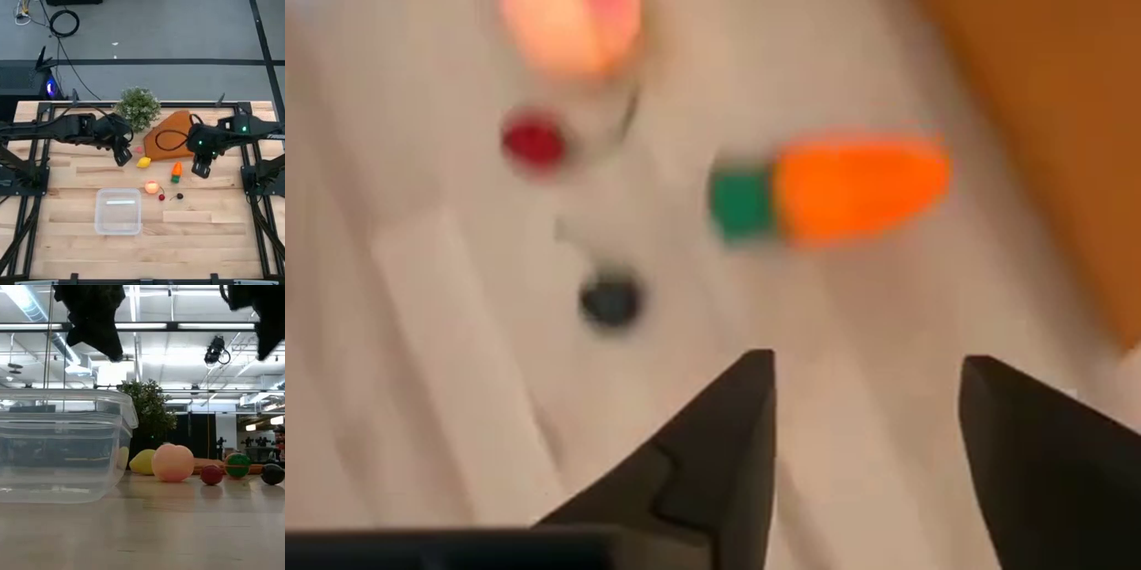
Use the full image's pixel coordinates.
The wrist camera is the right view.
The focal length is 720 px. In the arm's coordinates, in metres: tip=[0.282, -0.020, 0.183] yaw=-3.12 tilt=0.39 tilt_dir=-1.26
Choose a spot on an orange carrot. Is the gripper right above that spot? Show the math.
Orange carrot: at (840, 190)
Where the gripper would land: (871, 311)
Offset right in the image ≈ -0.012 m
Offset up in the image ≈ 0.047 m
Image right, in the arm's axes = (cos(yaw), sin(yaw)) = (cos(-3.12), sin(-3.12)) = (-1.000, -0.022)
Image up, in the arm's axes = (-sin(yaw), cos(yaw)) = (0.022, -1.000)
Move = offset right × image right + offset up × image up = -0.012 × (-1.000, -0.022) + 0.047 × (0.022, -1.000) = (0.013, -0.047) m
Target = tip + move = (0.282, -0.020) + (0.013, -0.047) = (0.295, -0.067) m
Distance to move = √(0.013² + (-0.047)²) = 0.049 m
Lined up (within 0.02 m)? 0.049 ≥ 0.02, so no
